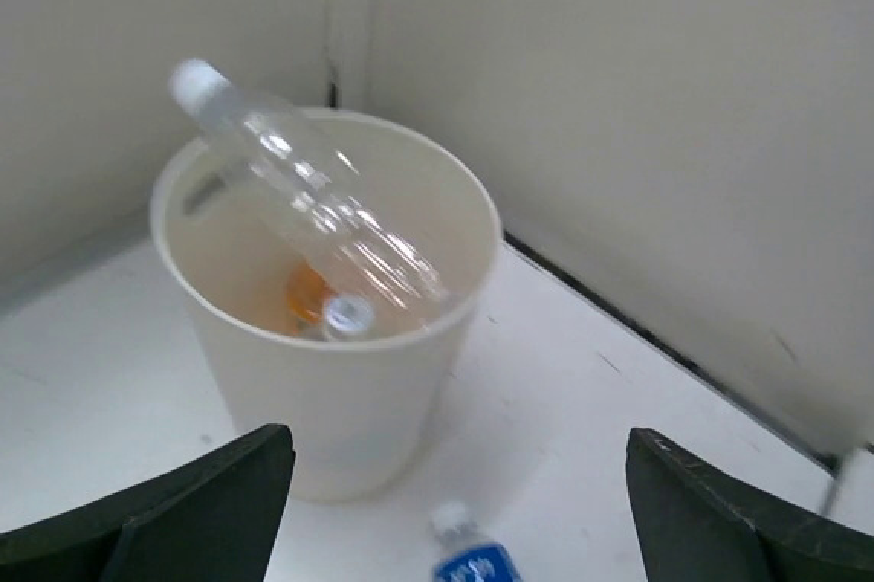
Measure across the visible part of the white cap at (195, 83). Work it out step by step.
Actual size ≈ 2.9 cm
Opposite edges: (177, 102), (211, 67)
Apparent size = √((211 − 177)² + (102 − 67)²) = 49 px
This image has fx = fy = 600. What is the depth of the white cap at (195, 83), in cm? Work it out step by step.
Depth = focal length × actual size / apparent size = 600 × 2.9 / 49 = 35.5 cm
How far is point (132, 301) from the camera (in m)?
0.559
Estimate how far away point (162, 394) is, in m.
0.513
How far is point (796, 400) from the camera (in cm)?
67.0
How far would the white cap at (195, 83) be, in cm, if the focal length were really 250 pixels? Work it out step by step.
Depth = focal length × actual size / apparent size = 250 × 2.9 / 49 = 14.8 cm
